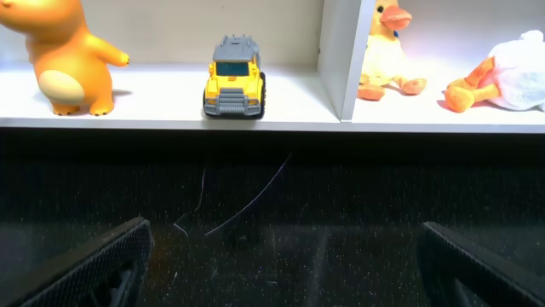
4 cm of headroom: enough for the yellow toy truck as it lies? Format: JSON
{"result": false}
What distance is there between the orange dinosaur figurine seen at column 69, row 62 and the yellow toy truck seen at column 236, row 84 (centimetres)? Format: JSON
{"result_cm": 16.5}
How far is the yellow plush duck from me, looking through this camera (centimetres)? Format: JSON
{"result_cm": 35.6}
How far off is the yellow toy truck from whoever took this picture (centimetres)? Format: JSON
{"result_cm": 26.9}
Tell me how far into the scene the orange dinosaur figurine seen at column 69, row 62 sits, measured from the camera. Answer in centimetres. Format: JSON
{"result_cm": 26.7}
